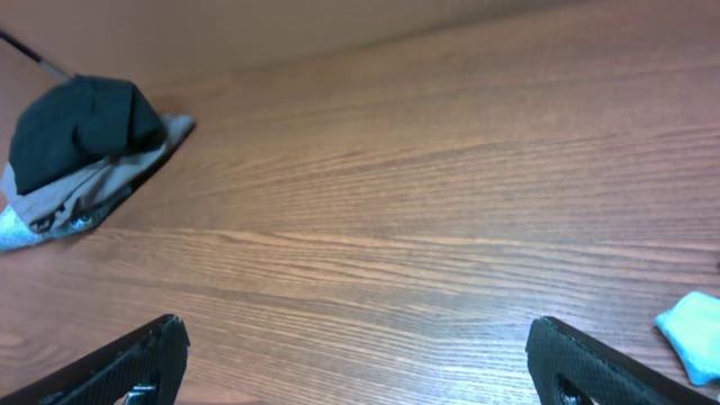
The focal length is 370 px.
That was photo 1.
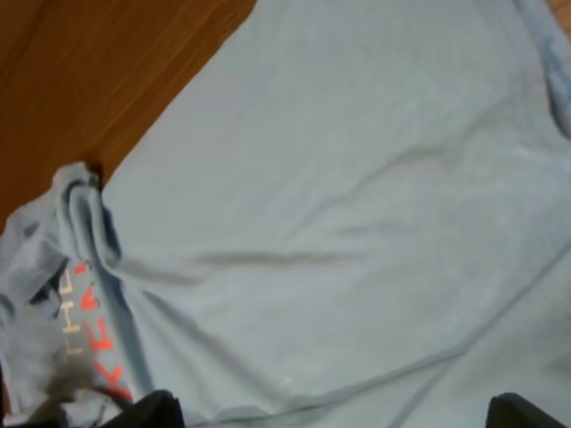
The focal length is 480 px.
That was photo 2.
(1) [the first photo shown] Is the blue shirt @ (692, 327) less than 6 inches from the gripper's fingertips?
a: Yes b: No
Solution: b
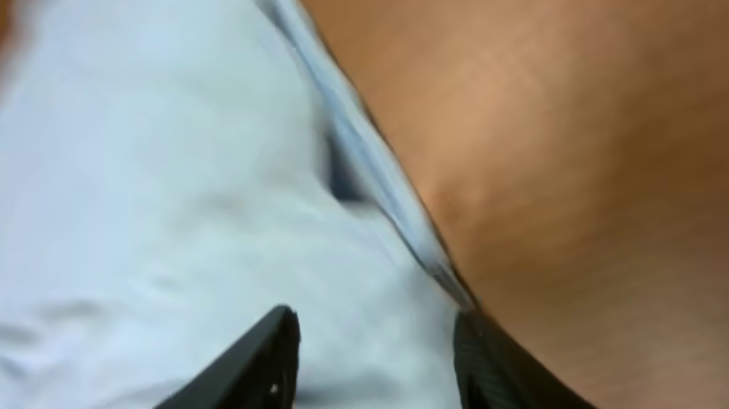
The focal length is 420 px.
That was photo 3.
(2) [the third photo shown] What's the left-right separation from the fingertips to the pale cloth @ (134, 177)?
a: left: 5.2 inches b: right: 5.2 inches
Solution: a
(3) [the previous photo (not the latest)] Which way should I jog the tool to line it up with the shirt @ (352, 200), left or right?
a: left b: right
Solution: b
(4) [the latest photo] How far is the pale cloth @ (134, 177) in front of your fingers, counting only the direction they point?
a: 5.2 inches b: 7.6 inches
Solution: a
